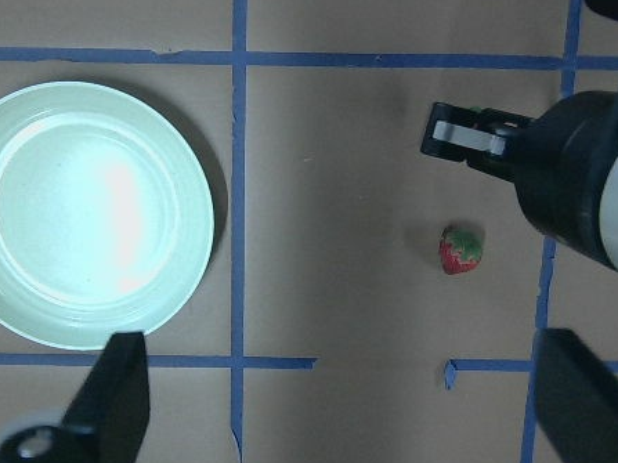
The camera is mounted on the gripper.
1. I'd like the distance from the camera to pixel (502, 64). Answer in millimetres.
It's 464mm away.
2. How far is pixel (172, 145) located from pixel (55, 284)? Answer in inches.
They're about 5.6in apart.
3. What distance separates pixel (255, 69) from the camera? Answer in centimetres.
Roughly 46.1cm from the viewpoint.
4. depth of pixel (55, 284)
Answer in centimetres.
That's 49.6cm.
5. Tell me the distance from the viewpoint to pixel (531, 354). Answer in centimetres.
Around 52.6cm.
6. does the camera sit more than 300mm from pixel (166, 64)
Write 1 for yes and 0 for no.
1
